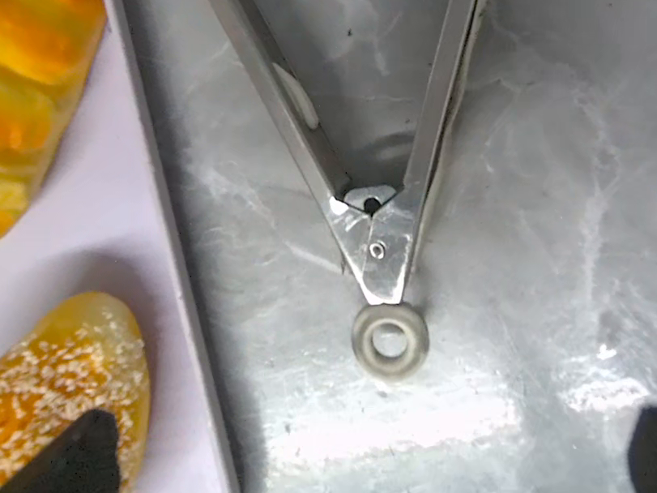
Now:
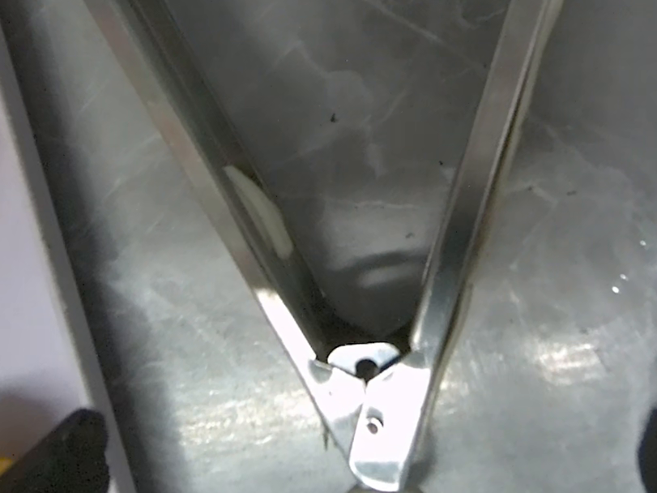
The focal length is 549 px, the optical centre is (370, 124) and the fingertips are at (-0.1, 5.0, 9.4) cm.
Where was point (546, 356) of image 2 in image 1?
[517, 216]
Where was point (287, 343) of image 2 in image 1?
[313, 190]
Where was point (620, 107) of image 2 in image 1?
[565, 16]
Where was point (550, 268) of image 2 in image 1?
[517, 144]
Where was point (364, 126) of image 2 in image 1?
[372, 39]
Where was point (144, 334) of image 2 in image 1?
[208, 205]
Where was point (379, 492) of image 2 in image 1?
[383, 306]
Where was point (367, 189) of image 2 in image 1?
[375, 86]
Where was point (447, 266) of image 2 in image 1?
[430, 121]
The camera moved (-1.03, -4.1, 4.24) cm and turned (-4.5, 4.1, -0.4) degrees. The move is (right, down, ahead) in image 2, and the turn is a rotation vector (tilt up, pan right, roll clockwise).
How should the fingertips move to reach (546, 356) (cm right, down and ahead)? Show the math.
In image 1: (517, 216)
Lens distortion: small
Without the rotation = (517, 216) rotated by (4.5, -4.1, 0.4) degrees = (474, 172)
Shift in y = 172 - 356 = -184 px
Pixels from centre = 172 - 124 = 48 px
Depth = (focal length * move down - pixels from centre * move ahead) / shift = (549 * (-4.1) - 48 * 4.24) / (-184) = (-2250.9 - 203.52) / (-184) = -2454.42 / (-184) = 13.3 cm
Right of the camera ~ 4.2 cm
Down from the camera ~ 5.3 cm
From the fingertips = (right, down, depth) - fingertips = (4.2, 5.3, 13.3) - (-0.1, 5.0, 9.4) = (4.3, 0.3, 3.9) cm
Between the fingers? no
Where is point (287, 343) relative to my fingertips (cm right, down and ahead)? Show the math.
In image 1: (313, 190)
Lens distortion: small
Without the rotation = (313, 190) rotated by (4.5, -4.1, 0.4) degrees = (273, 146)
Shift in y = 146 - 343 = -197 px
Pixels from centre = 146 - 124 = 22 px
Depth = (focal length * move down - pixels from centre * move ahead) / shift = (549 * (-4.1) - 22 * 4.24) / (-197) = (-2250.9 - 93.28) / (-197) = -2344.18 / (-197) = 11.9 cm
Right of the camera ~ -1.8 cm
Down from the camera ~ 4.5 cm
From the fingertips = (right, down, depth) - fingertips = (-1.8, 4.5, 11.9) - (-0.1, 5.0, 9.4) = (-1.7, -0.5, 2.5) cm
Between the fingers? no
